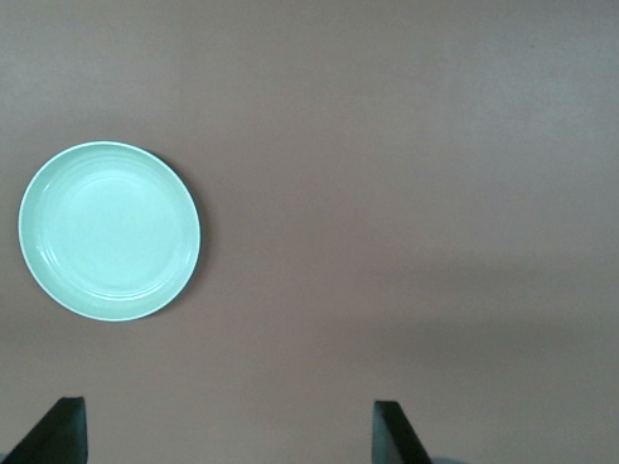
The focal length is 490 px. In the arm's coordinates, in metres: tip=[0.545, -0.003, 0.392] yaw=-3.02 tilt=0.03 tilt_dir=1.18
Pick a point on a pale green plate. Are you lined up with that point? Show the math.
Pale green plate: pixel (107, 226)
Where the gripper would land: (259, 236)
Error right in the image ≈ -0.171 m
Error up in the image ≈ 0.014 m
Image right, in the arm's axes = (cos(yaw), sin(yaw)) = (cos(-3.02), sin(-3.02)) = (-0.993, -0.121)
Image up, in the arm's axes = (-sin(yaw), cos(yaw)) = (0.121, -0.993)
Move = error right × image right + error up × image up = -0.171 × (-0.993, -0.121) + 0.014 × (0.121, -0.993) = (0.171, 0.007) m
Goal = tip + move = (0.545, -0.003) + (0.171, 0.007) = (0.716, 0.004) m
Distance to move = √(0.171² + 0.007²) = 0.171 m
Lined up (within 0.02 m)? 0.171 ≥ 0.02, so no
